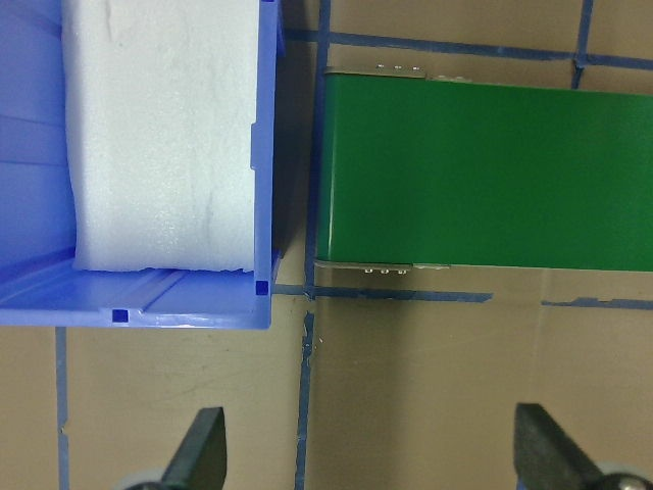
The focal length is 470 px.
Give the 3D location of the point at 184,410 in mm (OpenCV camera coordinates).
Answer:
(-147, 166, 478)

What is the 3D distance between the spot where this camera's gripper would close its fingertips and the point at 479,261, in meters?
0.266

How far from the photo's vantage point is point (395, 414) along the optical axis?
49.1 cm

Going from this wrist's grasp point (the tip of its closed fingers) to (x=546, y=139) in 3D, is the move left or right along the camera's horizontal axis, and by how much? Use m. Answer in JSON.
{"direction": "right", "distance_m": 0.166}

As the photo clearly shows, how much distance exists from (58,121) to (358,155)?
0.833 feet

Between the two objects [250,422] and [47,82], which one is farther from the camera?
[250,422]

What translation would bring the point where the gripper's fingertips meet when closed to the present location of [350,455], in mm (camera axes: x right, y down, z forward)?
(10, 161, 335)

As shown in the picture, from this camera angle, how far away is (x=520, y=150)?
38.8 centimetres

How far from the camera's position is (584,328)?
0.490 m

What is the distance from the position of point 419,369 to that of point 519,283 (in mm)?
133

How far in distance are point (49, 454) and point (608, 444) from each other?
0.587 m

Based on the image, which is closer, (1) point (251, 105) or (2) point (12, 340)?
(1) point (251, 105)

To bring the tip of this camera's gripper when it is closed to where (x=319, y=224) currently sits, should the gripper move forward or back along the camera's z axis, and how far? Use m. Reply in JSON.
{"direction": "forward", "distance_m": 0.232}

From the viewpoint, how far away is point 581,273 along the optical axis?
48.0 centimetres

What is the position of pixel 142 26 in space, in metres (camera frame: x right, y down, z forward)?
(-0.157, -0.186, 0.398)

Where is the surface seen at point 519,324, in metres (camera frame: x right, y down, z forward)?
(0.195, 0.079, 0.485)

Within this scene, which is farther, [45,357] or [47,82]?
[45,357]

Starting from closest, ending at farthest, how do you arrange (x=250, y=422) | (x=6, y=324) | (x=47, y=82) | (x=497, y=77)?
(x=6, y=324), (x=47, y=82), (x=497, y=77), (x=250, y=422)

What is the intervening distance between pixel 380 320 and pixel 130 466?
296mm

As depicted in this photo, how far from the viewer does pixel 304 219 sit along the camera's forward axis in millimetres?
458

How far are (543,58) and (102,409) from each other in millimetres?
550

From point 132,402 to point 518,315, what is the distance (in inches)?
15.76

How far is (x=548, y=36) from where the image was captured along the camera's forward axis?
1.466 ft

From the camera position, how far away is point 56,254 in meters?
0.400

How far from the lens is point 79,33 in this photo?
0.395m

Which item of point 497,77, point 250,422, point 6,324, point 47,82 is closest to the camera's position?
point 6,324

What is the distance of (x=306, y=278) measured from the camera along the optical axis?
1.527 feet
